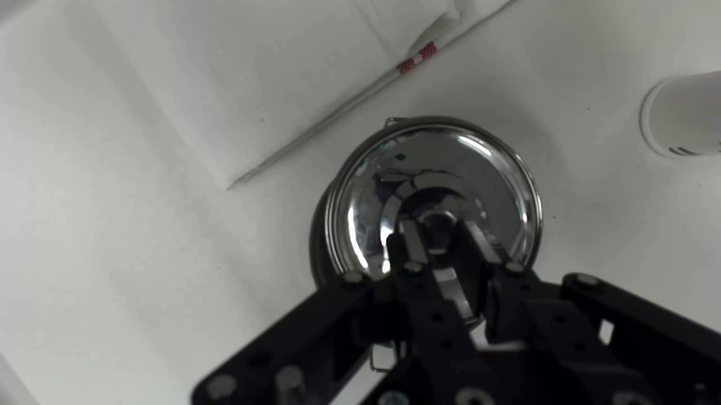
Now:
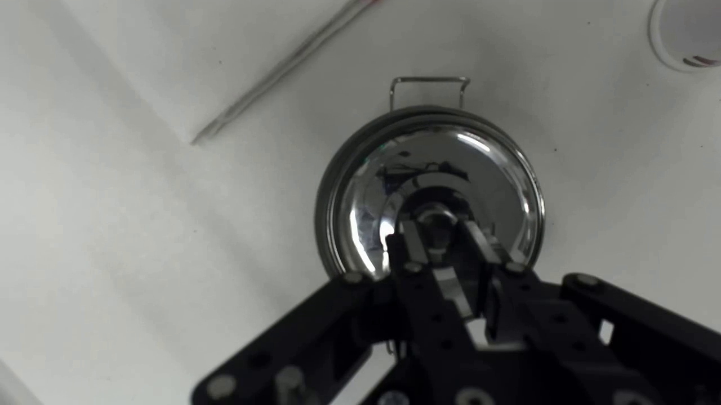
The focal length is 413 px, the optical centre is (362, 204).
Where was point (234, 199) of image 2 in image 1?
[260, 240]
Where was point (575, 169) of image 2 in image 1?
[571, 235]
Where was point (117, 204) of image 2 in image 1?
[152, 237]
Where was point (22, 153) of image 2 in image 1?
[71, 184]
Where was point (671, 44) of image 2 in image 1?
[659, 134]
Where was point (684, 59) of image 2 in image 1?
[669, 148]
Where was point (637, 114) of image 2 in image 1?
[628, 191]
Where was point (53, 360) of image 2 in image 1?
[74, 379]
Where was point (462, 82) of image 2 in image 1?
hidden
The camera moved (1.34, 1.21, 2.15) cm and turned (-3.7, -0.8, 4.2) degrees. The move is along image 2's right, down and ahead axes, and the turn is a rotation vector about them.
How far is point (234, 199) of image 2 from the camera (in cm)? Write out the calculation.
In image 1: (260, 240)
Lens distortion: small
With the camera's turn undone = (260, 240) rotated by (3.7, 0.8, -4.2) degrees = (268, 220)
Shift in x = 268 − 234 = 34 px
Pixels from centre = 268 − 362 = -94 px
Depth = (focal length × move right − pixels from centre × move ahead) ÷ shift = (413 × 1.34 − (-94) × 2.15) ÷ 34 = (553.42 − (-202.1)) ÷ 34 = 755.52 ÷ 34 = 22.2 cm
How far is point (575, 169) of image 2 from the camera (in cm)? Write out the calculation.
In image 1: (571, 235)
Lens distortion: small
With the camera's turn undone = (571, 235) rotated by (3.7, 0.8, -4.2) degrees = (579, 193)
Shift in y = 193 − 169 = 24 px
Pixels from centre = 193 − 204 = -11 px
Depth = (focal length × move down − pixels from centre × move ahead) ÷ shift = (413 × 1.21 − (-11) × 2.15) ÷ 24 = (499.73 − (-23.65)) ÷ 24 = 523.38 ÷ 24 = 21.8 cm
